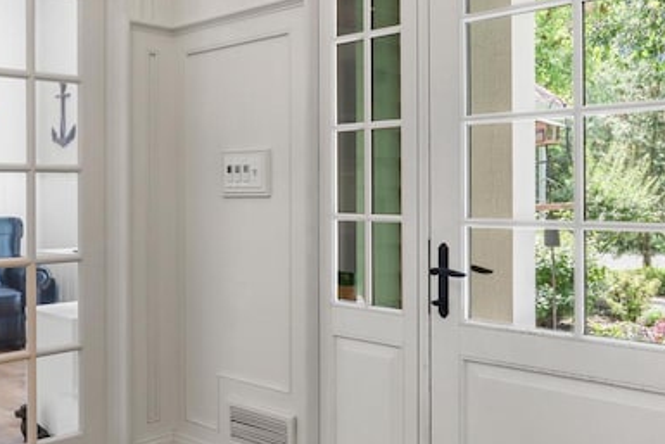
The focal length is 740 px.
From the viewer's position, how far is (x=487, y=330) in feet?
7.69

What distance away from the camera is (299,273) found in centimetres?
282

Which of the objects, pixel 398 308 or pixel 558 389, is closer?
pixel 558 389

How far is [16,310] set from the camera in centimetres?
296

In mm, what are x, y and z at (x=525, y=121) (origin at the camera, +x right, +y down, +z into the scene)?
(587, -305, 2251)

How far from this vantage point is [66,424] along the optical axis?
3107 mm

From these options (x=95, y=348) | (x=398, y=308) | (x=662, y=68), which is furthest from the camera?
(x=95, y=348)

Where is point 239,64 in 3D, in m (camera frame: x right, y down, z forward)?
(-0.39, -0.65, 3.03)

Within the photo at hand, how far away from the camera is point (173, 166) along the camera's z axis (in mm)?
3301

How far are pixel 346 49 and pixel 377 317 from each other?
983 millimetres

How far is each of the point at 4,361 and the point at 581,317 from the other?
7.08 ft

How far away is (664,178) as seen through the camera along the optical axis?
200 cm

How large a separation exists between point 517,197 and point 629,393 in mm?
635

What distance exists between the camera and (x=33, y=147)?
9.65 feet

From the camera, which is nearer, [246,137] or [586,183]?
[586,183]

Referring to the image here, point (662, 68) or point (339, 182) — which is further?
point (339, 182)

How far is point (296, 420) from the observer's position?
2854mm

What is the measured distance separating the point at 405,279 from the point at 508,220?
0.44 m

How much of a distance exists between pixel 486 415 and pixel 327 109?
121 cm

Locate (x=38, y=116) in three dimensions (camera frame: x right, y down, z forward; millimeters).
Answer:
(-1195, -429, 2960)

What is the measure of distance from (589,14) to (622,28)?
0.35ft

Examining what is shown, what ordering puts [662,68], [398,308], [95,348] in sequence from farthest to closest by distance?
[95,348]
[398,308]
[662,68]

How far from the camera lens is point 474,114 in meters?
2.36
